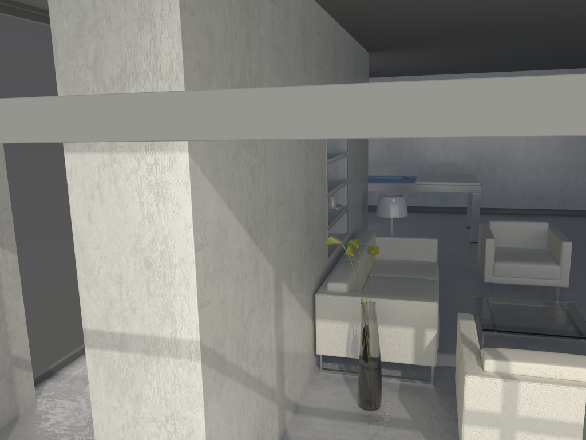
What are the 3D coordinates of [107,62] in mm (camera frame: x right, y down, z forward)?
(-614, -523, 1684)

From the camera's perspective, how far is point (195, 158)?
172 cm

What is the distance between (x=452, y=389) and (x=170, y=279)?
230cm

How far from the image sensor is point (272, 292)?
2.59 m

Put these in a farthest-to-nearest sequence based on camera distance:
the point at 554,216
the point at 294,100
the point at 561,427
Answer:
the point at 554,216
the point at 561,427
the point at 294,100

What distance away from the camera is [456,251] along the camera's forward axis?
6.74 metres

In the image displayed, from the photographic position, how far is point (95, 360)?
76.2 inches

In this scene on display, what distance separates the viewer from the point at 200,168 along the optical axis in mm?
1758

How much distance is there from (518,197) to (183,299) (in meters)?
8.58

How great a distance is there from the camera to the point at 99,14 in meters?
1.66

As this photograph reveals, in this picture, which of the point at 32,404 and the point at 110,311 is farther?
the point at 32,404

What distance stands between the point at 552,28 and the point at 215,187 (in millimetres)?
4062

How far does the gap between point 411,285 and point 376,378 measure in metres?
1.35

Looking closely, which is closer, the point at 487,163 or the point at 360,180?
the point at 360,180

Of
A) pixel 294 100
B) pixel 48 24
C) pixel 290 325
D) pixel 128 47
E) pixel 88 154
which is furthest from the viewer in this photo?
pixel 48 24

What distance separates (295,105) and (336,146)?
426 centimetres

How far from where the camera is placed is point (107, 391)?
1948mm

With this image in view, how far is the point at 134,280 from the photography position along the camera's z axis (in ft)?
5.97

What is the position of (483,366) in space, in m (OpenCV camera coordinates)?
(0.88, 0.67, 2.34)

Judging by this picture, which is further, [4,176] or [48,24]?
[48,24]

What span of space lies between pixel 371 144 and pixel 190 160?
8235mm

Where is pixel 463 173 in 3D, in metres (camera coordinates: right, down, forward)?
(3.12, -0.85, 9.26)

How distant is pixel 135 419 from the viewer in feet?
6.35
